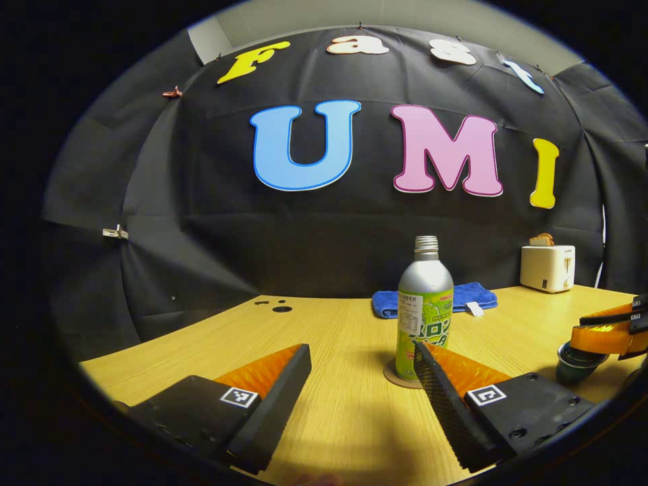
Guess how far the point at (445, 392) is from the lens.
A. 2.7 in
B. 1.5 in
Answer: A
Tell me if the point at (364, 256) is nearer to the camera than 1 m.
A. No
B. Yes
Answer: B
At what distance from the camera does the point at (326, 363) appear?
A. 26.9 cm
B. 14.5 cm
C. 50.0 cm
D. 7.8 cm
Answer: A
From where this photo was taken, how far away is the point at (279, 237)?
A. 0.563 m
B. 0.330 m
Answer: A
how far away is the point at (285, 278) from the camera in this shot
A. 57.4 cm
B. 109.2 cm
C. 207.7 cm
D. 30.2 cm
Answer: A
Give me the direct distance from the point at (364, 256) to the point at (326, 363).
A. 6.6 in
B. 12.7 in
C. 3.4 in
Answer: B
